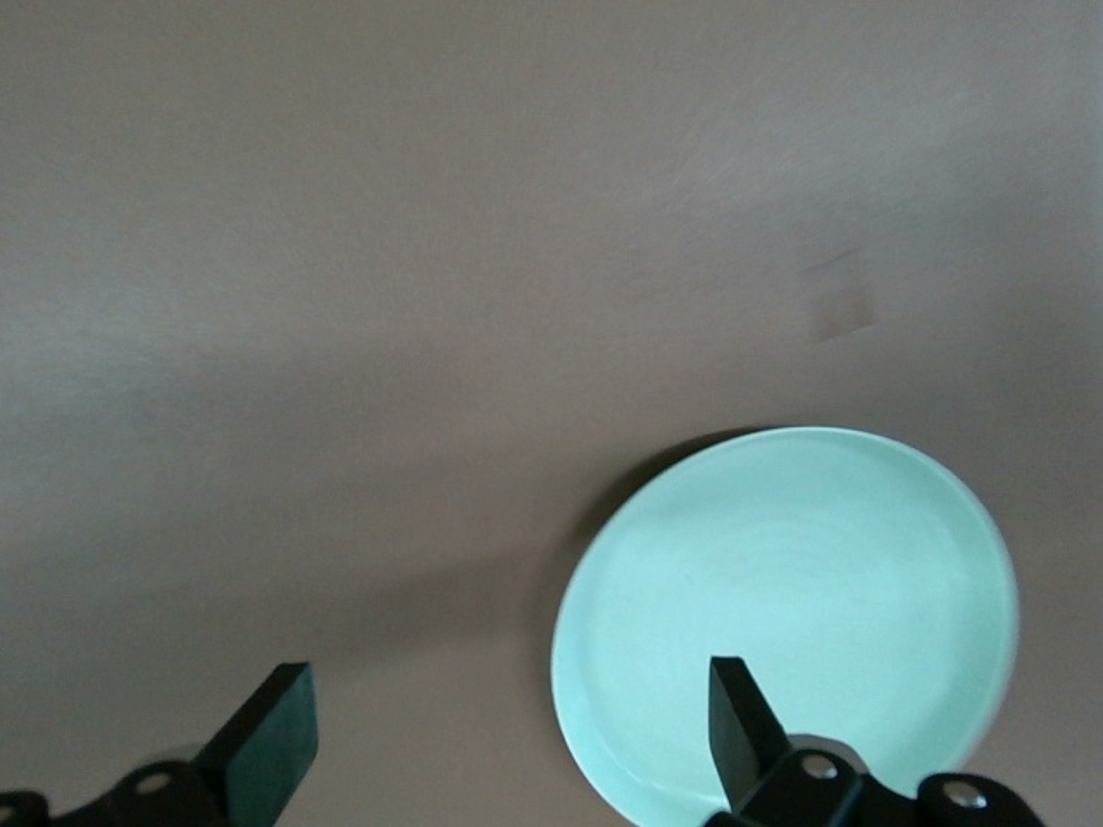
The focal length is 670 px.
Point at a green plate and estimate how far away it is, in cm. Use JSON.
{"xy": [812, 595], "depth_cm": 27.2}
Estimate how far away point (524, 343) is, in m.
0.243
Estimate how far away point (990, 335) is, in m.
0.258
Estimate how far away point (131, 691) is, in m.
0.256
